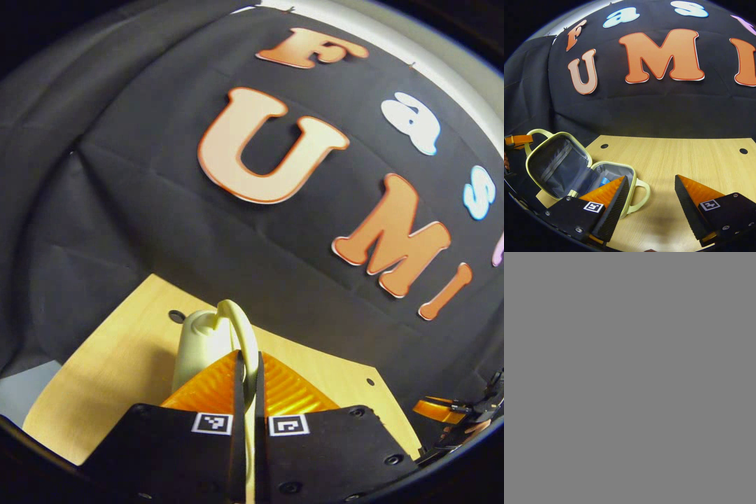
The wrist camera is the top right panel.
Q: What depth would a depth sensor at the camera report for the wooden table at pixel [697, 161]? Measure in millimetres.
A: 418 millimetres.
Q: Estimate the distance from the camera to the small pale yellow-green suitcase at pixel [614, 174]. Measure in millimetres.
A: 448 millimetres.
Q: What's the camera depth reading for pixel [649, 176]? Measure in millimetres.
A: 416 millimetres.
